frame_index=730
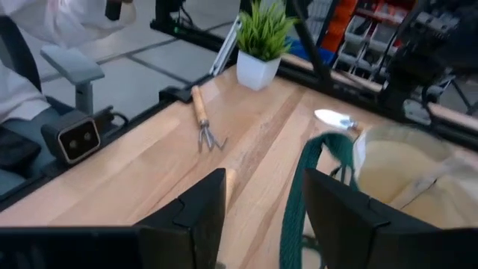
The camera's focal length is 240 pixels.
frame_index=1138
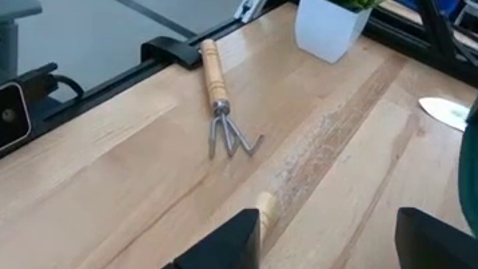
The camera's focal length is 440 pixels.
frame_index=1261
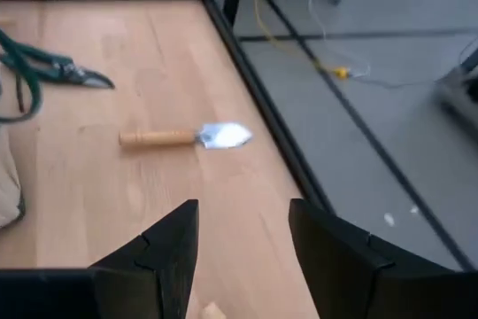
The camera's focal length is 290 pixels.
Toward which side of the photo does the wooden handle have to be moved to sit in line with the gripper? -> Right.
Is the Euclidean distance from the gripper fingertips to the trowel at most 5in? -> No.
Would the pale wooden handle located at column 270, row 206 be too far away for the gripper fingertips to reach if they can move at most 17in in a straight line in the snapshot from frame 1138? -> No.
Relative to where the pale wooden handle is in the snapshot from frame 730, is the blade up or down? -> Up.
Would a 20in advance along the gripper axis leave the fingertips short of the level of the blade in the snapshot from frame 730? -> No.
